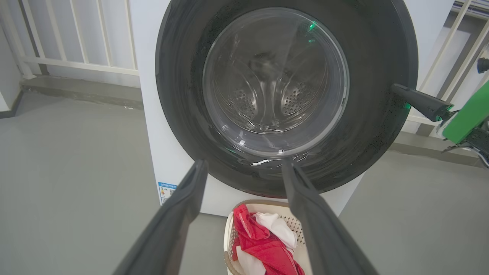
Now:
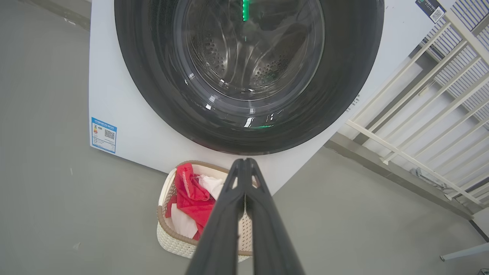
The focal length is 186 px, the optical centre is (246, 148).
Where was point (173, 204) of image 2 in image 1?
[237, 247]
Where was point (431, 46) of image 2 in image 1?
[471, 7]
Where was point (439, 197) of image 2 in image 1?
out of view
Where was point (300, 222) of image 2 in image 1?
[380, 244]
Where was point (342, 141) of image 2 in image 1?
[404, 139]
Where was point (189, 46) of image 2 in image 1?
[219, 99]
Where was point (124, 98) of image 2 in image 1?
[177, 157]
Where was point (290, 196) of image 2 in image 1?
[360, 215]
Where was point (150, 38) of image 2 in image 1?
[187, 104]
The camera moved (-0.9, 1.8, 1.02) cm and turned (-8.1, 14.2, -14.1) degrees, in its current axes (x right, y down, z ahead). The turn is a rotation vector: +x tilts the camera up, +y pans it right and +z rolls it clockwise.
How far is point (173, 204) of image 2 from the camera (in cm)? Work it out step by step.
In image 1: (237, 247)
Lens distortion: small
Corrected for the turn = (237, 247) rotated by (8.1, -14.2, 14.1) degrees = (171, 209)
Shift in y = 209 − 204 = 5 px, too small to triangulate
Estimated depth ≈ 51.1 cm
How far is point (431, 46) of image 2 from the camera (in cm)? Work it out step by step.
In image 1: (471, 7)
Lens distortion: too large to triangulate
Estimated depth ≈ 122.0 cm
